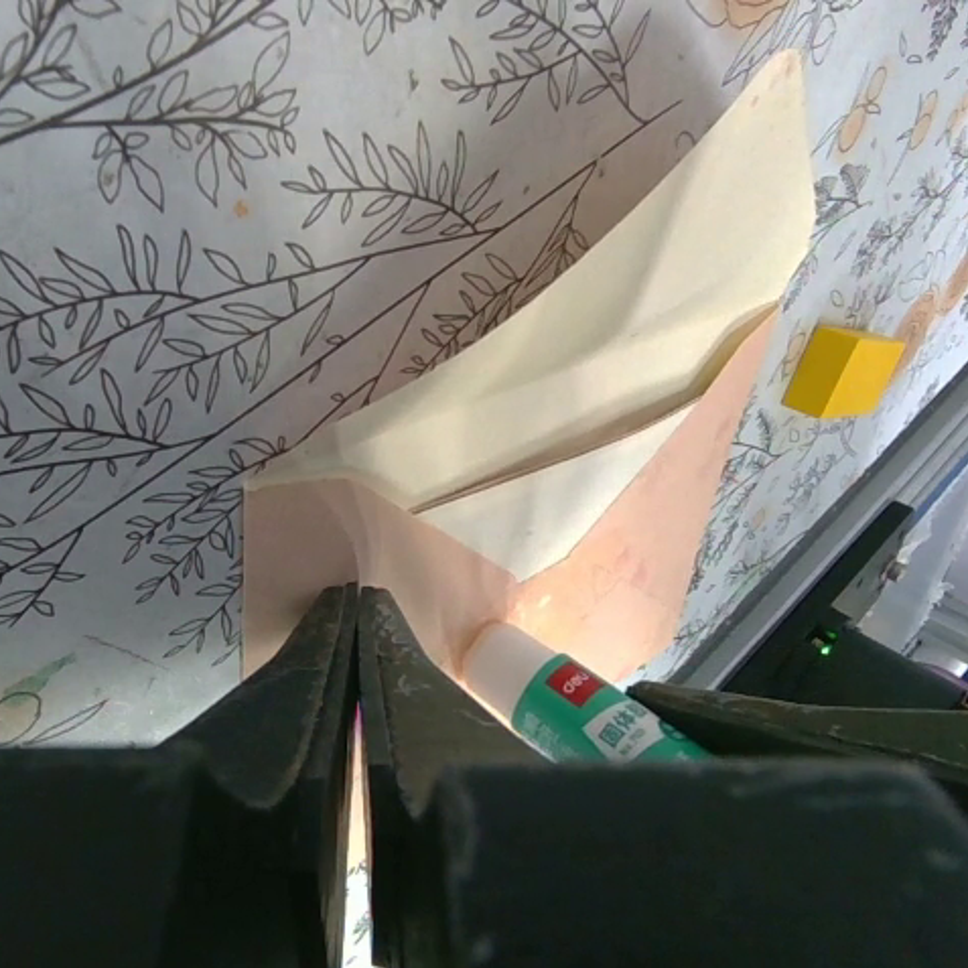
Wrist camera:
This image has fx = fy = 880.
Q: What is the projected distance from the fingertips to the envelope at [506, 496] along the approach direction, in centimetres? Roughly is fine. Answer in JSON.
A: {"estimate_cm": 3}
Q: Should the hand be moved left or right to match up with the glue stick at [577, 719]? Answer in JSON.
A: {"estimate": "right"}
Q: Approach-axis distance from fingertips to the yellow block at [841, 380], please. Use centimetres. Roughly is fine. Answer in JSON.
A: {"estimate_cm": 10}
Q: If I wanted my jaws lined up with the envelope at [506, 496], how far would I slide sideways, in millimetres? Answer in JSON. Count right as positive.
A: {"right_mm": 30}
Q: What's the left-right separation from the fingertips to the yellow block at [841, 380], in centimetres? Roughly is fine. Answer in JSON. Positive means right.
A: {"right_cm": 14}
